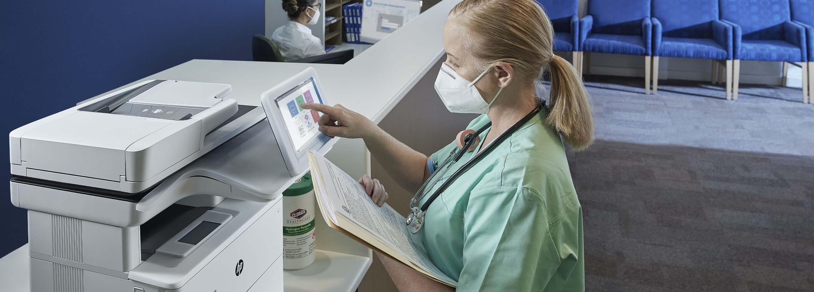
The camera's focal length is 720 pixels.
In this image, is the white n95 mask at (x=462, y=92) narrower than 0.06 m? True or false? false
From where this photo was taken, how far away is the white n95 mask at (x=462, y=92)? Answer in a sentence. The camera is 1.4 m from the white n95 mask at (x=462, y=92).
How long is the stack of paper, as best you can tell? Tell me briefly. around 0.3 m
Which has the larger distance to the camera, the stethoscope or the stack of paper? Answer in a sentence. The stethoscope is deeper.
